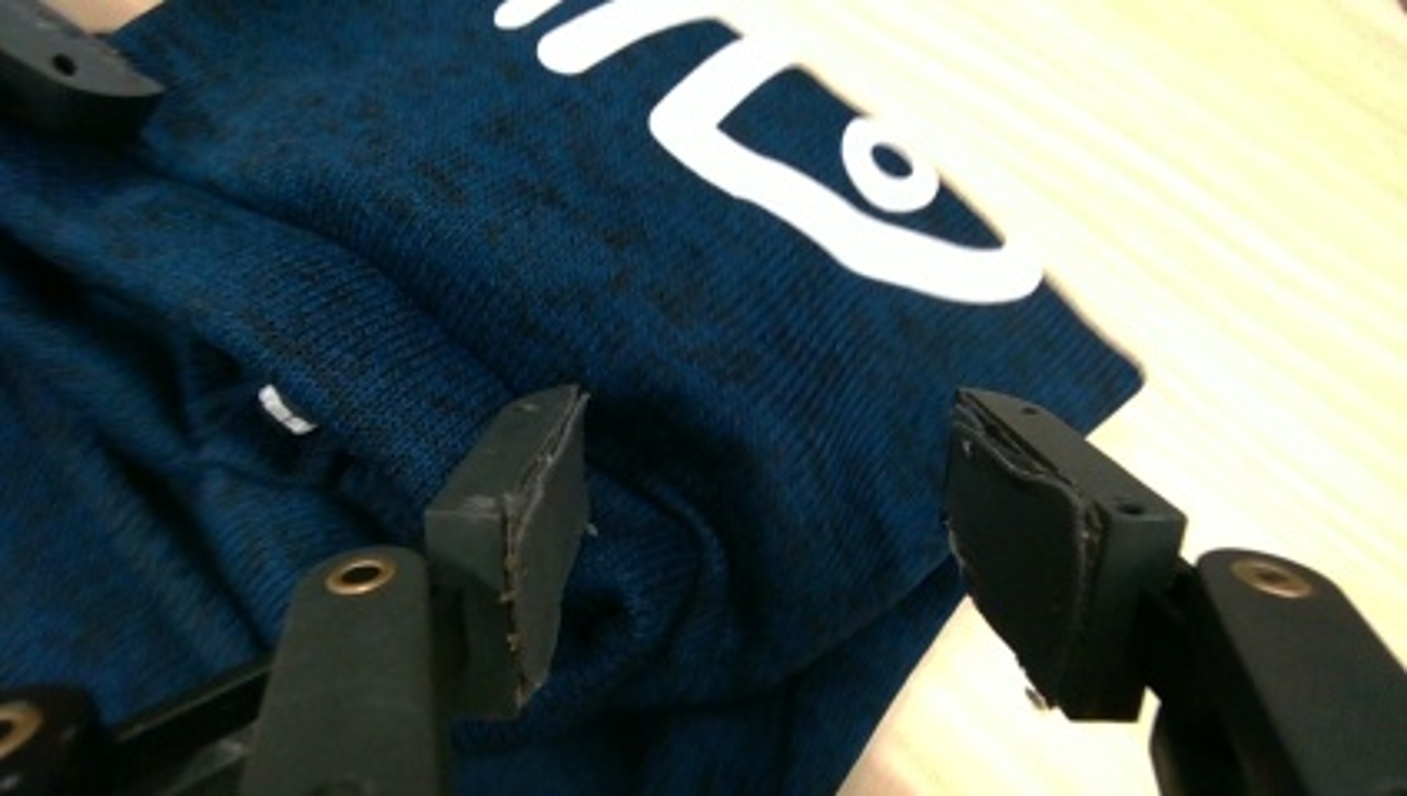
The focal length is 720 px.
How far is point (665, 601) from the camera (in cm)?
10.0
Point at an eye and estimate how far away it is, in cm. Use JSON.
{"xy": [890, 177], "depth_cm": 16.8}
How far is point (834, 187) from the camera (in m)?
0.159
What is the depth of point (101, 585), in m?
0.114
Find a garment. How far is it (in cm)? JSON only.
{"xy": [413, 227], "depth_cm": 12.1}
